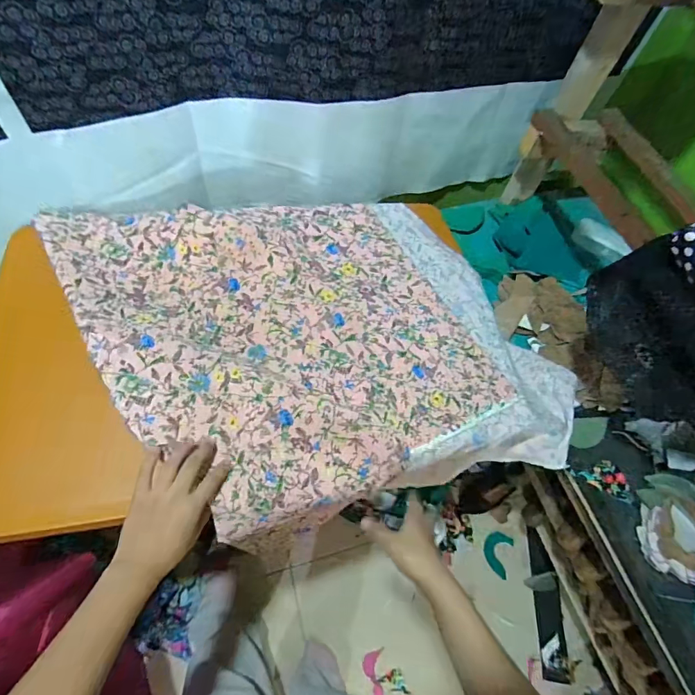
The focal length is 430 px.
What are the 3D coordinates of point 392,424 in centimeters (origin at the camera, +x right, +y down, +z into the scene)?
(6.1, 10.3, 57.1)

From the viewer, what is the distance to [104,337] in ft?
1.827

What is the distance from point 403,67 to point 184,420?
62.3 cm

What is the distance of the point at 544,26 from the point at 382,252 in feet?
1.489

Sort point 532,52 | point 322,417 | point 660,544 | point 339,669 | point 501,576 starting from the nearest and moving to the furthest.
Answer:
point 322,417, point 660,544, point 532,52, point 339,669, point 501,576

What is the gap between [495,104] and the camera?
81.4cm

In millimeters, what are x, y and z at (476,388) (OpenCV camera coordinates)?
(196, 62, 648)

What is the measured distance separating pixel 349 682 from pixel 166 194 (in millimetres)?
1149

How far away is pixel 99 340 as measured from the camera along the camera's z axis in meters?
0.554

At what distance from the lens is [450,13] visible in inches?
25.13

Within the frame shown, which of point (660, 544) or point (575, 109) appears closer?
point (660, 544)

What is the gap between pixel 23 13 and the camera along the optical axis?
47.4cm

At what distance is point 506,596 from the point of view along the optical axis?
3.762 feet

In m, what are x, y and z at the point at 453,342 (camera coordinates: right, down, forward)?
(0.170, -0.008, 0.686)

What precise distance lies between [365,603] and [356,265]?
0.863 meters

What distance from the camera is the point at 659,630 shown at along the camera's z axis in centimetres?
61.5

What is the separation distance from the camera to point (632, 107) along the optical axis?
96.2 cm

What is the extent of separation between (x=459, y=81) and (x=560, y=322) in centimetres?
48.1

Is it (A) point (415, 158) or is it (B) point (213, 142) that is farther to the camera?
(A) point (415, 158)

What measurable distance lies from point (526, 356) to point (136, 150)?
2.405 feet

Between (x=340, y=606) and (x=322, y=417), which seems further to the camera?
(x=340, y=606)

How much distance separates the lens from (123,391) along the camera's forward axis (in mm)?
528

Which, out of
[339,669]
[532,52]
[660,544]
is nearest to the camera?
[660,544]
